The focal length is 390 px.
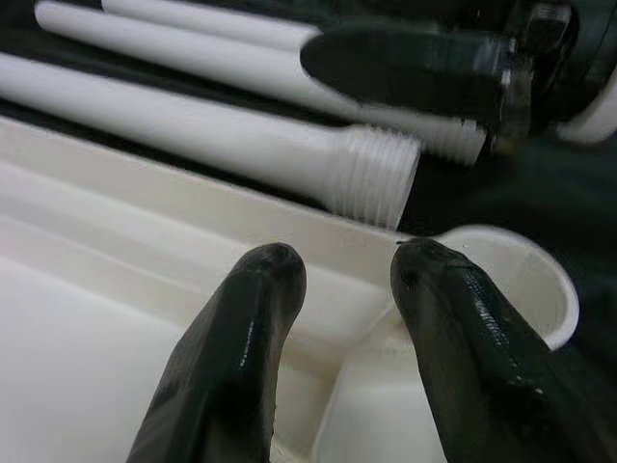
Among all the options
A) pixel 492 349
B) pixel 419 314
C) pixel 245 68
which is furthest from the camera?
pixel 245 68

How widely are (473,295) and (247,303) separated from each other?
3.9 cm

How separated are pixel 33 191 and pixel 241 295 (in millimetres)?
189

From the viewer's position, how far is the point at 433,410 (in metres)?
0.076

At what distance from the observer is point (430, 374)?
7.6 centimetres

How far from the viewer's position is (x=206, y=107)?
0.741ft

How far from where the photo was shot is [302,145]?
0.205 metres

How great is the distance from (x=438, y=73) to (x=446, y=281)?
7.7cm

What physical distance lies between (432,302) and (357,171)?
0.417ft

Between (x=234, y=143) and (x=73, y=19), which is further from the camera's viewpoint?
(x=73, y=19)

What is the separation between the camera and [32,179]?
0.675ft

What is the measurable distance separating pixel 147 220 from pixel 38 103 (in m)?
0.146

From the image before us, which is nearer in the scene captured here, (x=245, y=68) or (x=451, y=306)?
(x=451, y=306)

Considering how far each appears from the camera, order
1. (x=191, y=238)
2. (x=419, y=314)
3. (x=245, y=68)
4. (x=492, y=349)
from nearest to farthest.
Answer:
(x=492, y=349) → (x=419, y=314) → (x=191, y=238) → (x=245, y=68)

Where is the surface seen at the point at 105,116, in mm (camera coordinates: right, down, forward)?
(-130, -71, 241)

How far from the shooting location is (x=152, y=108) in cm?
23.0

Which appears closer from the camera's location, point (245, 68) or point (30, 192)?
point (30, 192)

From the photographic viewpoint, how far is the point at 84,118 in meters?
0.249

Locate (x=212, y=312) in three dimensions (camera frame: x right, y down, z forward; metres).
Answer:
(-0.018, 0.014, 0.067)

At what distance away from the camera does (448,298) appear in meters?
0.069

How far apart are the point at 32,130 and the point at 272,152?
123mm

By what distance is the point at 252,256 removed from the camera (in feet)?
0.289

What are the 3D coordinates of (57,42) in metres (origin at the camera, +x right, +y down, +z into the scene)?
(-0.219, -0.160, 0.329)
